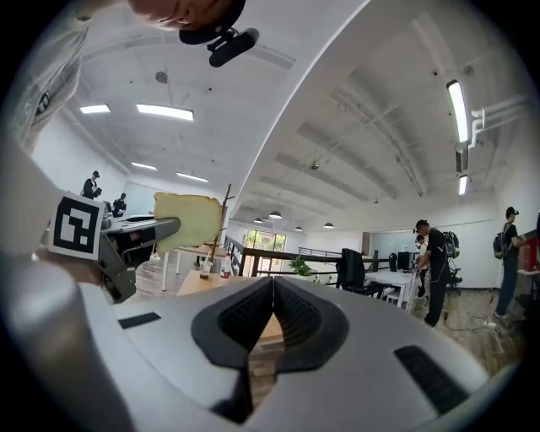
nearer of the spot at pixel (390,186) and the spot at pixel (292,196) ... The spot at pixel (390,186).
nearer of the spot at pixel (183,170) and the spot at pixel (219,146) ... The spot at pixel (219,146).
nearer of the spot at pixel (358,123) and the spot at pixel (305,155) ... The spot at pixel (358,123).
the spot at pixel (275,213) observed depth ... 5.24 m.
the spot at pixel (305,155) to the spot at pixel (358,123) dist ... 1.72 m.
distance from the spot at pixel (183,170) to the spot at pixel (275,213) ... 4.87 m.
